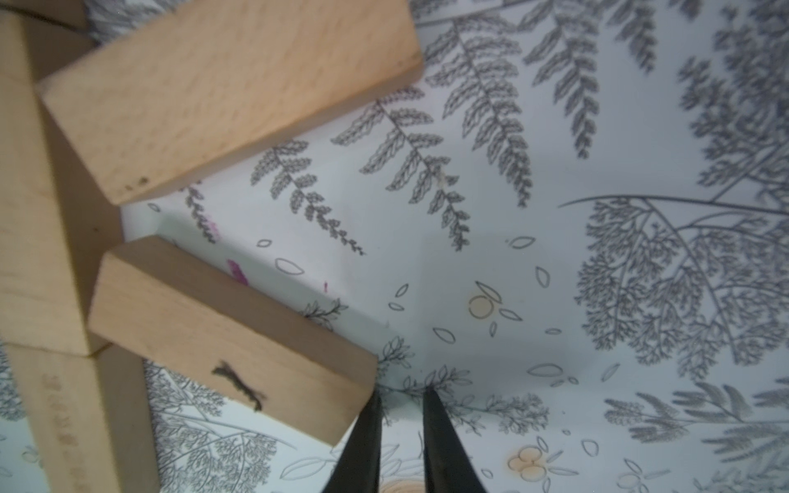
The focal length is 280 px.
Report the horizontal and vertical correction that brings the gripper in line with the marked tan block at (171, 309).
Left by 2.3 in / up by 1.7 in.
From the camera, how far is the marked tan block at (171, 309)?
2.8 in.
